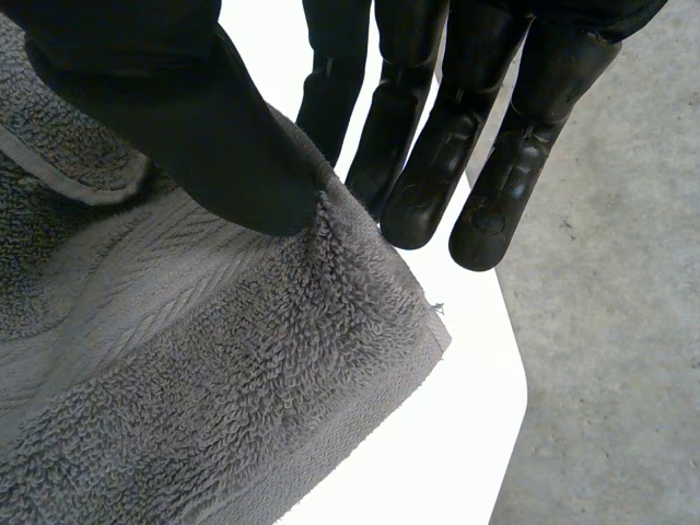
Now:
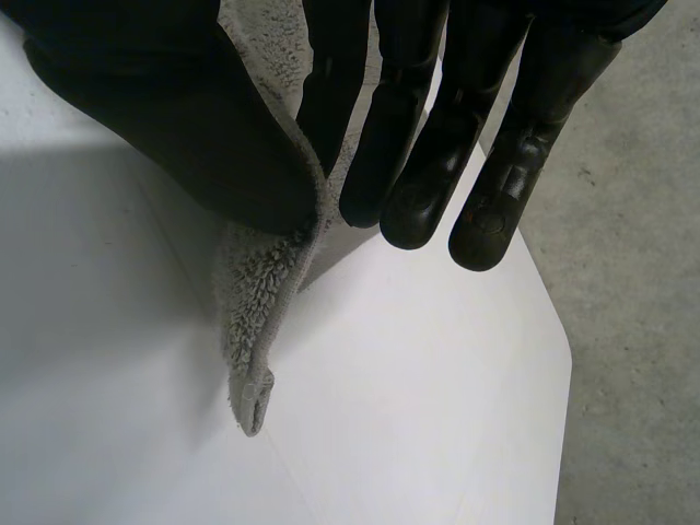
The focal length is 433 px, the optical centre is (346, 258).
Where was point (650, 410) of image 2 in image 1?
[595, 461]
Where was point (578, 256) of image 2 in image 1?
[548, 305]
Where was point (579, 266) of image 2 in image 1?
[548, 315]
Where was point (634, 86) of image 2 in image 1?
[626, 150]
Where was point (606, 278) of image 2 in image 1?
[572, 331]
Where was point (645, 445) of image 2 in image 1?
[586, 492]
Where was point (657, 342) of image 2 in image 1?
[612, 400]
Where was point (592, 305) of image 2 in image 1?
[555, 354]
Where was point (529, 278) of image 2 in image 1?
[496, 322]
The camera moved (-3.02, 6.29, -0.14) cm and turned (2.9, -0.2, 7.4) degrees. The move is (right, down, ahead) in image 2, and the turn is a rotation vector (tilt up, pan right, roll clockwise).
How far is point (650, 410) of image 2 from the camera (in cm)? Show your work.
Match in image 1: (595, 461)
Lens distortion: small
Without the rotation = (595, 461) rotated by (-2.9, 0.2, -7.4) degrees = (629, 454)
Parallax in y = 454 − 410 = 44 px
Pixels from centre = 454 − 258 = 196 px
Depth = (focal length × move down − pixels from centre × move ahead) / parallax = (433 × 6.29 − 196 × (-0.14)) / 44 = (2723.57 − (-27.44)) / 44 = 2751.01 / 44 = 62.5 cm
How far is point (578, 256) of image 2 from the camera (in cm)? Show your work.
Match in image 1: (548, 305)
Lens distortion: small
Without the rotation = (548, 305) rotated by (-2.9, 0.2, -7.4) degrees = (557, 301)
Parallax in y = 301 − 256 = 45 px
Pixels from centre = 301 − 258 = 43 px
Depth = (focal length × move down − pixels from centre × move ahead) / parallax = (433 × 6.29 − 43 × (-0.14)) / 45 = (2723.57 − (-6.02)) / 45 = 2729.59 / 45 = 60.7 cm
